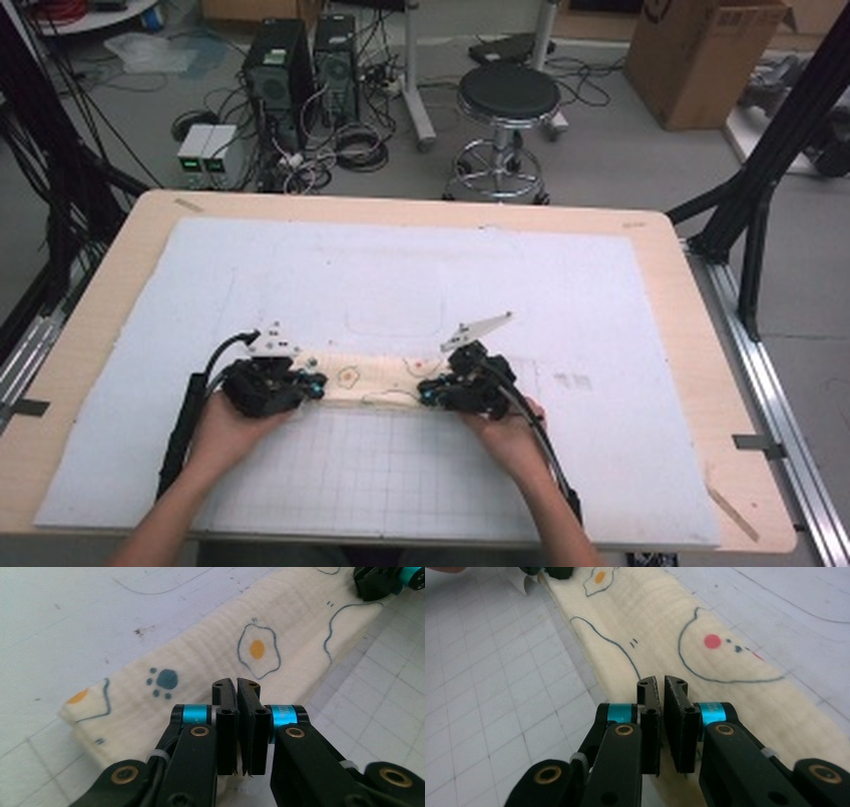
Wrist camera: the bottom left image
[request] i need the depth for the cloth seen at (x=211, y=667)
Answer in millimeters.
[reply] The cloth seen at (x=211, y=667) sits about 101 millimeters away.
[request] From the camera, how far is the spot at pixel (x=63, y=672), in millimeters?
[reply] About 121 millimeters.
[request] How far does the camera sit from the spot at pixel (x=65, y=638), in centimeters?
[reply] I'd estimate 13.1 centimeters.
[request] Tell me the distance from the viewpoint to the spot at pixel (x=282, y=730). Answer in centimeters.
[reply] Around 7.0 centimeters.
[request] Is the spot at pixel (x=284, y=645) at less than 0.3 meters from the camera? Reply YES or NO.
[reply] YES
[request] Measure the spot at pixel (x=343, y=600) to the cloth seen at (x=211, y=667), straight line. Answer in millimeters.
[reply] Best guess: 117 millimeters.
